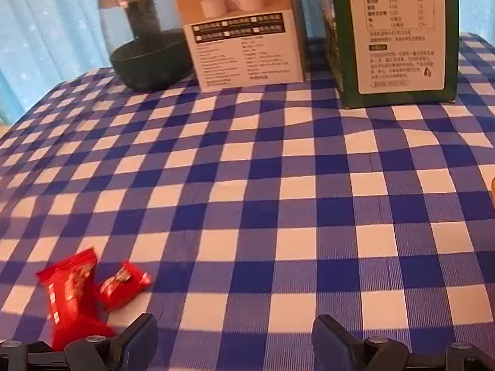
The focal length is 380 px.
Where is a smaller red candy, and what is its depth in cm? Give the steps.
Pixel: (129, 281)
Opposite edges: (100, 304), (141, 269)
Size in pixels = sqrt((141 - 100)^2 + (304 - 269)^2) = 54 px
True size ≈ 3.8 cm
Depth = focal length * true size / size in pixels = 380 * 3.8 / 54 = 26.7 cm
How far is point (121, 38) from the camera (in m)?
0.482
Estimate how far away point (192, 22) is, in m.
0.403
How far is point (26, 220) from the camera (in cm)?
35.2
